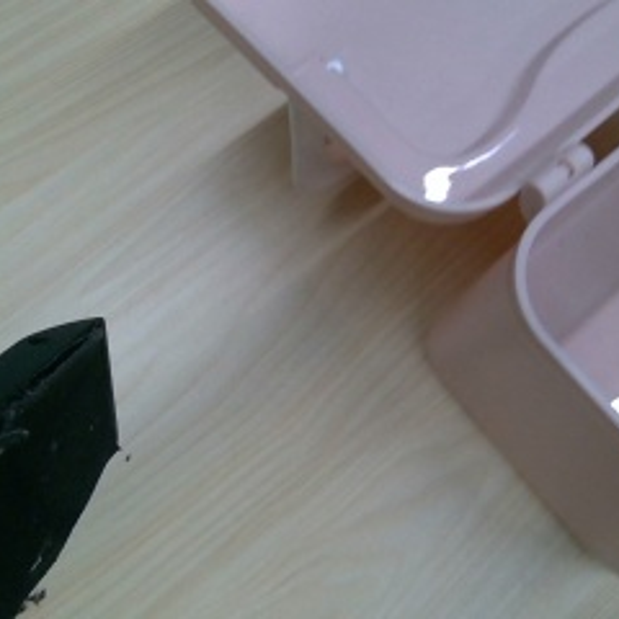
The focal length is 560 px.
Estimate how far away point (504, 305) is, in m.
0.168
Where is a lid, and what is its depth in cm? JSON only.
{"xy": [455, 88], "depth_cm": 18.8}
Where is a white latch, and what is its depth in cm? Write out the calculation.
Pixel: (573, 163)
Edges: (522, 207), (589, 150)
Size in pixels = √((589 - 522)² + (207 - 150)²) = 88 px
Actual size ≈ 2.6 cm
Depth = focal length · actual size / size in pixels = 560 · 2.6 / 88 = 16.5 cm
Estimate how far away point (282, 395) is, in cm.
26.3
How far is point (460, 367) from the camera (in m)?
0.232
